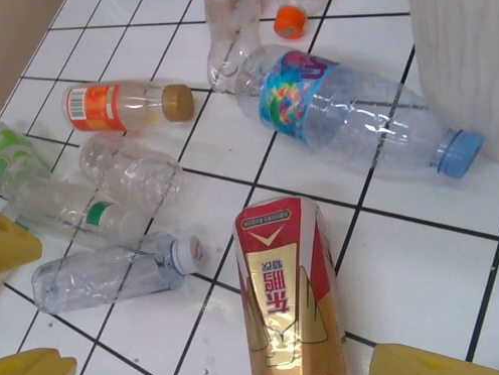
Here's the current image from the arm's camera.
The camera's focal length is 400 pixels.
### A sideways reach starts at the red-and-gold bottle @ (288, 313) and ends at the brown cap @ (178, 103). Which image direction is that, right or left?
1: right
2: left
2: left

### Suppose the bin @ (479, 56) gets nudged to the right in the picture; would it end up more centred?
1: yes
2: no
2: no

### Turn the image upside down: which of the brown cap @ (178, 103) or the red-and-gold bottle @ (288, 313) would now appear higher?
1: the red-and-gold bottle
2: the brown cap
1: the red-and-gold bottle

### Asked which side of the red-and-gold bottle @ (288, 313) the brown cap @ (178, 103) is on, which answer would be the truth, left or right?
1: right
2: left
2: left

